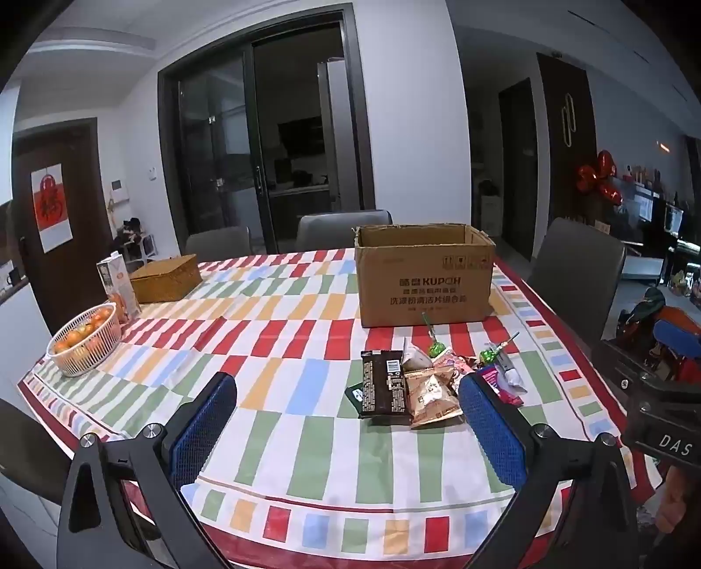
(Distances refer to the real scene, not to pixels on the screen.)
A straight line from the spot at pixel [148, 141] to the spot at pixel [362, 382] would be 2.365 metres long.
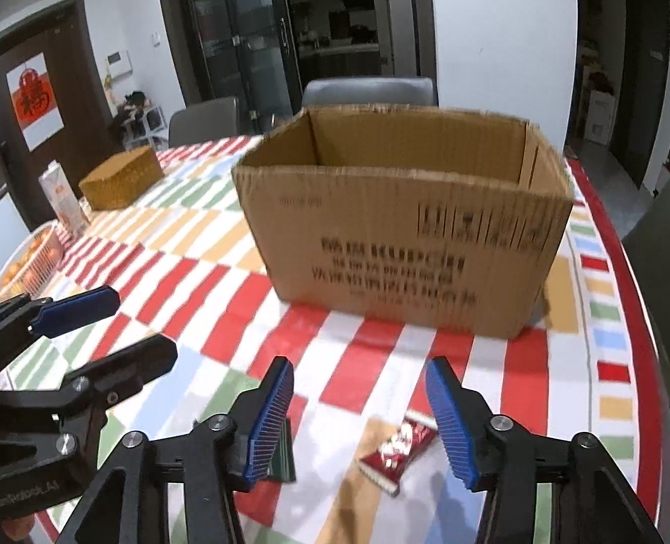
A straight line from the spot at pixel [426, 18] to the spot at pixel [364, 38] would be 2.476 metres long.
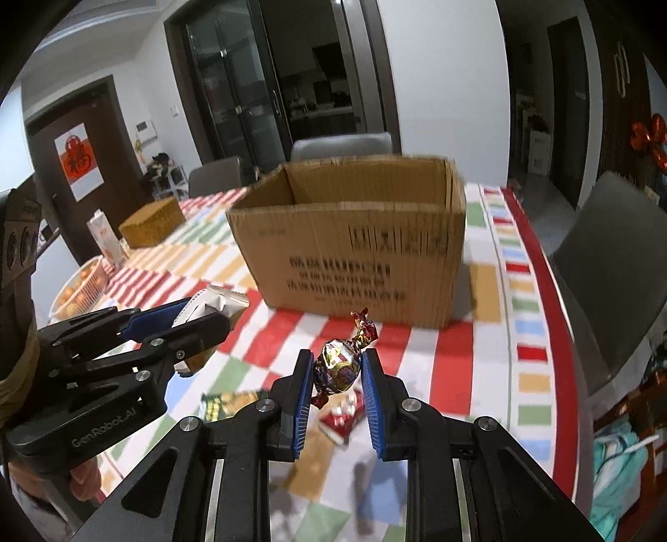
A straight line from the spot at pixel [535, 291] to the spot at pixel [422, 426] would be 0.320 metres long.
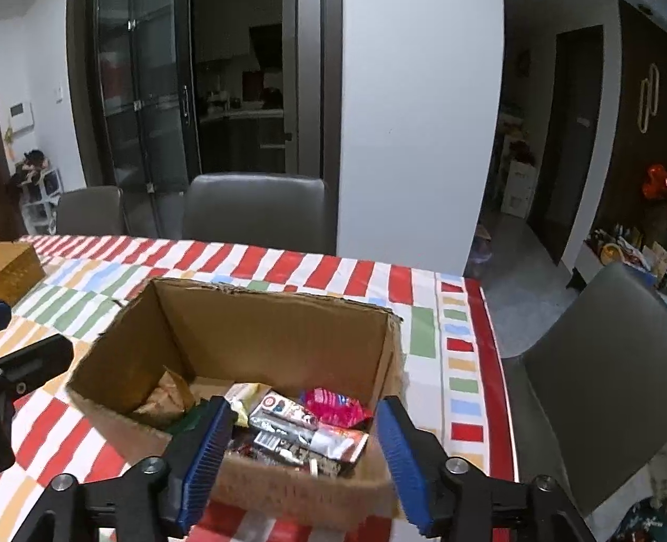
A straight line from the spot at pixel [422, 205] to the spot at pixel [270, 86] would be 2.794 metres long.
